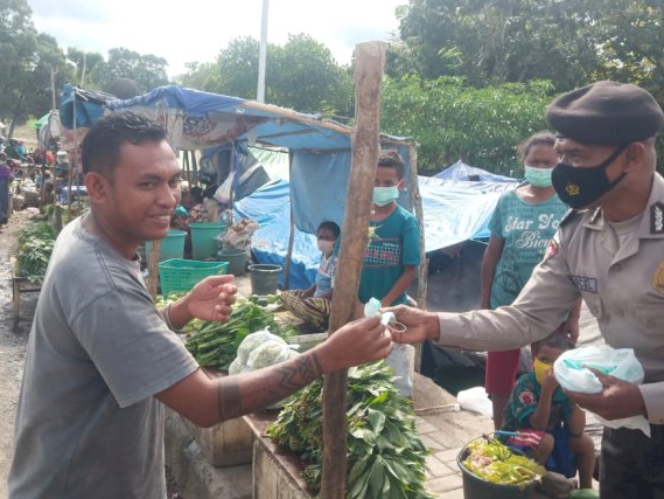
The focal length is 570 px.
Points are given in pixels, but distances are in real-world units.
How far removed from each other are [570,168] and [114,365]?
165cm

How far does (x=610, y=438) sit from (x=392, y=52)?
25.6 meters

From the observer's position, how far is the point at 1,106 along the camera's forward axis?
3951cm

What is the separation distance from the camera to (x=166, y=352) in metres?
1.62

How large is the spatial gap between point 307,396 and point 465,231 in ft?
18.4

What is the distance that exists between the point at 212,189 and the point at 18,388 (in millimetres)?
6072

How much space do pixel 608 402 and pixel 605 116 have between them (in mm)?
939

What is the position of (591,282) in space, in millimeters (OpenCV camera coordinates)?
(997, 125, 2179)

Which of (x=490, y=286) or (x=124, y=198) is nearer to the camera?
(x=124, y=198)

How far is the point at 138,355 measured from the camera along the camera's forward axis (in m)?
1.59

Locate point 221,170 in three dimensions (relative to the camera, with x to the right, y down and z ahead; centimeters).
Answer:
(-229, -165, 1175)

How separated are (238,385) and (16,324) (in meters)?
7.15

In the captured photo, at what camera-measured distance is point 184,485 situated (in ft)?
14.2

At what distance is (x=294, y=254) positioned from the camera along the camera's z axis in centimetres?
918

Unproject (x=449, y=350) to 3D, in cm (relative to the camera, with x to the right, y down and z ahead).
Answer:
(159, 134, 768)

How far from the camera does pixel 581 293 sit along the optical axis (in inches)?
91.4

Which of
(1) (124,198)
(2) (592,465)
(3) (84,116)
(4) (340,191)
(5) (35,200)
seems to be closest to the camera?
(1) (124,198)

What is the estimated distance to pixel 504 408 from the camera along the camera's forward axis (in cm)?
419

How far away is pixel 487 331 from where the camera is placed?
7.89 ft

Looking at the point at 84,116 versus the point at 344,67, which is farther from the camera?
the point at 344,67

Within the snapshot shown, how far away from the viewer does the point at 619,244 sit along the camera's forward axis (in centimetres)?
205

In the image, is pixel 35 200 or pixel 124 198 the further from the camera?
pixel 35 200

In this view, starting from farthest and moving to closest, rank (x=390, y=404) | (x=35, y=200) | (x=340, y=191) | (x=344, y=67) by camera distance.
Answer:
(x=344, y=67) → (x=35, y=200) → (x=340, y=191) → (x=390, y=404)
